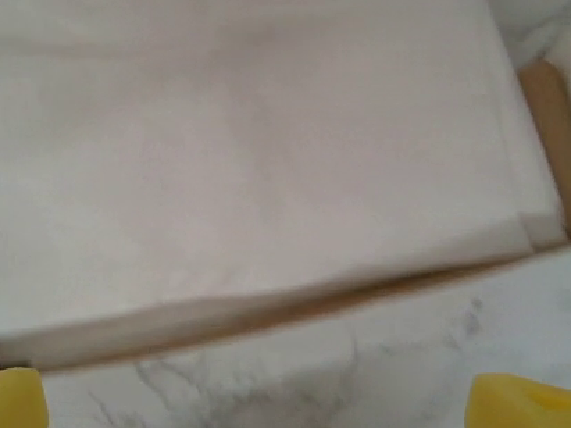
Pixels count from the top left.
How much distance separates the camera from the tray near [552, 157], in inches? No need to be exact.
I'd say 8 in.
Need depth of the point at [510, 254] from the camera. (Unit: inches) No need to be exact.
Looks like 7 in.
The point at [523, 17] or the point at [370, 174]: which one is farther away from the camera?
Probably the point at [523, 17].
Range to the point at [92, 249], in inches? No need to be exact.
The camera is 7 in from the point at [92, 249].
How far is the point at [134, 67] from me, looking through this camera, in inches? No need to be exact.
Close to 8 in.
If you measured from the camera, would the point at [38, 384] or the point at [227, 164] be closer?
The point at [38, 384] is closer.
